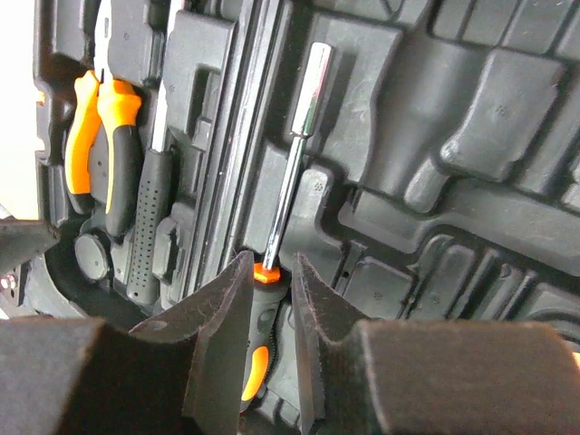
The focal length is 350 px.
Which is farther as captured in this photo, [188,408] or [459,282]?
[459,282]

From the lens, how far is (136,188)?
8.23 inches

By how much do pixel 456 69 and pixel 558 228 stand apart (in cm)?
6.5

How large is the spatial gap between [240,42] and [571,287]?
0.15 m

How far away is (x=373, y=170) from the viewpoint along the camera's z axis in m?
0.14

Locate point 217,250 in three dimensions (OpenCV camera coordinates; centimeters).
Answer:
(-3.4, 1.7, 17.1)

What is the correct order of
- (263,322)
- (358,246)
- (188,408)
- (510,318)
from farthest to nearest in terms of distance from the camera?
(263,322) → (358,246) → (510,318) → (188,408)

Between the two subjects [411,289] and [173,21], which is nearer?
[411,289]

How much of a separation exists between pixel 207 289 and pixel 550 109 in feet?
0.38

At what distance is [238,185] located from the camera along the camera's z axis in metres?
0.16

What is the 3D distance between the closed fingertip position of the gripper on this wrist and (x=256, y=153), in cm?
4.7

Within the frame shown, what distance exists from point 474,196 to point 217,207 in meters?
0.11

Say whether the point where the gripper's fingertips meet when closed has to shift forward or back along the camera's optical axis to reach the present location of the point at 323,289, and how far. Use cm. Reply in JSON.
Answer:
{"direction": "back", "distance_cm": 4.7}

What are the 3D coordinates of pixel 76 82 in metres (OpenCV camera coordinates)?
(-0.123, -0.078, 0.204)

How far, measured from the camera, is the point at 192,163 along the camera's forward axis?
0.658 ft

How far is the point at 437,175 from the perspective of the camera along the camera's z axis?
13.0 centimetres

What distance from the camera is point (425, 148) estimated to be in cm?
13.1

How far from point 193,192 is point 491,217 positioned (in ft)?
0.49

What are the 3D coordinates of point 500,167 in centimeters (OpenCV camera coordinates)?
(6.8, -1.5, 11.1)

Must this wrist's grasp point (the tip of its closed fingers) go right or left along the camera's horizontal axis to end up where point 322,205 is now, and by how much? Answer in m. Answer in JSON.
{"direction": "right", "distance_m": 0.021}

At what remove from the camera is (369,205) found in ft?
0.49

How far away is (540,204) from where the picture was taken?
12.2 centimetres

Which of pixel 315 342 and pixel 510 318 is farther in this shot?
pixel 510 318

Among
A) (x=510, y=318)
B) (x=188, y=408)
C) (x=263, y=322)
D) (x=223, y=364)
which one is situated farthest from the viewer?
(x=263, y=322)

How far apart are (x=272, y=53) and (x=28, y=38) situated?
234 mm

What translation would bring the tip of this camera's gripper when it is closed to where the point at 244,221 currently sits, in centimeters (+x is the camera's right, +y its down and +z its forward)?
(-1.4, -1.7, 1.7)

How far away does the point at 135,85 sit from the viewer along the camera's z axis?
0.652ft
